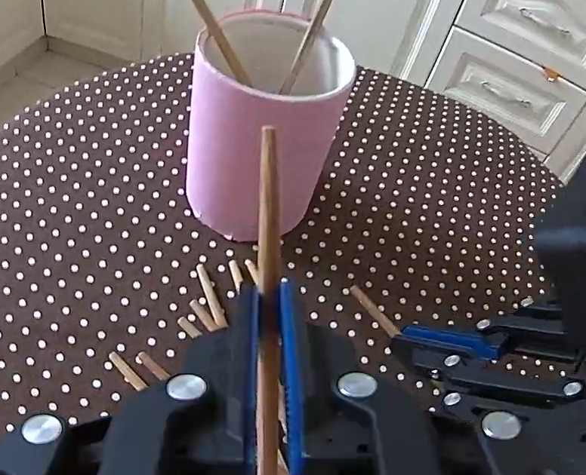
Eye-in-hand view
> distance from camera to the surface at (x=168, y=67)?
35.4 centimetres.
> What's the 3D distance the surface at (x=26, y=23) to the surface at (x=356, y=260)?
141.9 centimetres.
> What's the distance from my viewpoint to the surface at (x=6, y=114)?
114.0 centimetres.
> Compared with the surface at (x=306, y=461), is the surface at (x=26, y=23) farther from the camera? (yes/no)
Yes.
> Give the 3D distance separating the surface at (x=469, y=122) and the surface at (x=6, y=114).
126.8 centimetres.
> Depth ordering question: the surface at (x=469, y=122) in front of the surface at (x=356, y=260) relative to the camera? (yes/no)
No.
